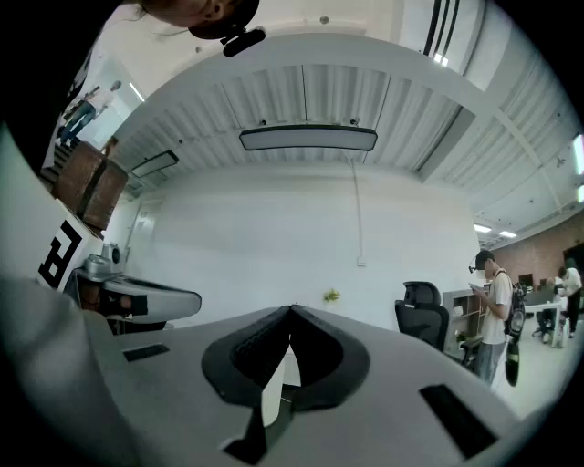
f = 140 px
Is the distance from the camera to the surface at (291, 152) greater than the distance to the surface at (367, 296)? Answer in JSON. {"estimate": true}
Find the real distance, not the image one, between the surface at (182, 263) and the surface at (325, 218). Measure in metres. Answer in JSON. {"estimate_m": 1.76}
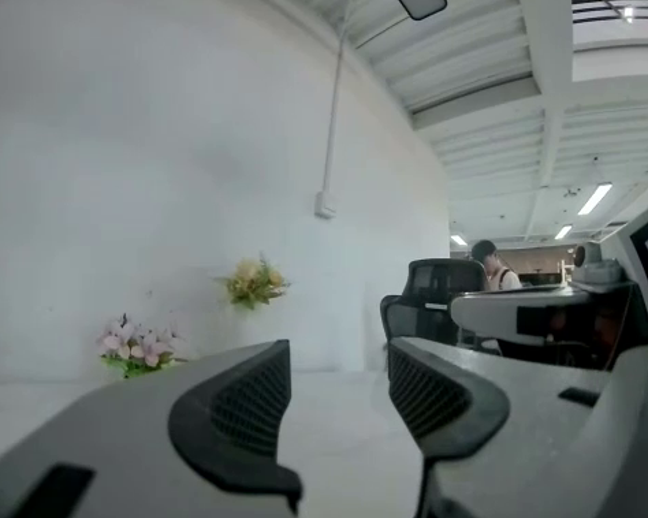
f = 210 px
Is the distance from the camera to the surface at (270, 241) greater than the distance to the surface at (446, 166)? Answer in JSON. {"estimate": false}
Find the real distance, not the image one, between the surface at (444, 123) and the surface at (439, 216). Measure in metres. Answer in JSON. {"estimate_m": 0.93}
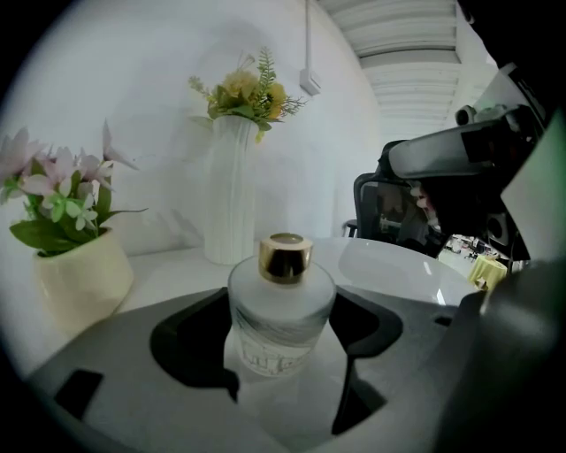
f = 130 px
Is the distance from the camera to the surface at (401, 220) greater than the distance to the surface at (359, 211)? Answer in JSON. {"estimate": false}
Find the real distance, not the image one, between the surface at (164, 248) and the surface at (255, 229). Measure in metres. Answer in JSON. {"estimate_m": 0.23}
